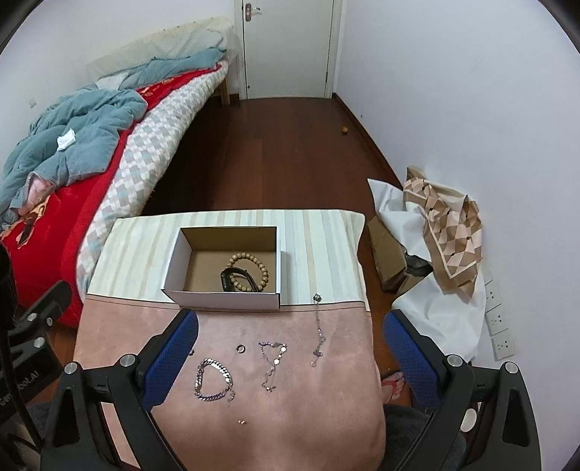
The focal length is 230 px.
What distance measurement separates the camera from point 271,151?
1417mm

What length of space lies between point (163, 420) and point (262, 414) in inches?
6.46

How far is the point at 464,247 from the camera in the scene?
58.3cm

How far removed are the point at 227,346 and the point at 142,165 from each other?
1.973 feet

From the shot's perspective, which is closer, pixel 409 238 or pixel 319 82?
pixel 409 238

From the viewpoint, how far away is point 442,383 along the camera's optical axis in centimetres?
5.3

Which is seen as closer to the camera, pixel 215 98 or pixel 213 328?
pixel 213 328

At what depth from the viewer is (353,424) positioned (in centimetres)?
25.1

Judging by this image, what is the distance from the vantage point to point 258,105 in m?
1.91

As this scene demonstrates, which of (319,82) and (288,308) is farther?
(319,82)

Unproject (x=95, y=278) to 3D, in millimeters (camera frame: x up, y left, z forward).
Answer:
(-89, 431, 374)

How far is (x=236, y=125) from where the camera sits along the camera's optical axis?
1655mm

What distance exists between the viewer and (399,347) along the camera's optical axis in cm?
8.5

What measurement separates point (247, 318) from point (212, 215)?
24.3cm

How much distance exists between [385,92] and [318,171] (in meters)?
0.67

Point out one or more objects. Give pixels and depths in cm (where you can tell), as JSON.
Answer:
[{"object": "pink suede-like mat", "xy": [273, 423], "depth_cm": 25.4}, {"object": "tiny gold stud", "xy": [242, 422], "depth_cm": 25.0}, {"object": "pale striped cloth", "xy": [322, 250], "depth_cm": 44.1}, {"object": "dark wooden floor", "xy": [292, 148], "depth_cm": 145.0}, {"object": "black wristband", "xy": [226, 281], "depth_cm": 36.3}, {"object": "small dark ring", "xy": [240, 348]}]

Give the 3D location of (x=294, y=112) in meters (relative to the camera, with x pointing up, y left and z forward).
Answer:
(1.083, -0.040, 1.831)

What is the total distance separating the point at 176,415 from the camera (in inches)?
9.65
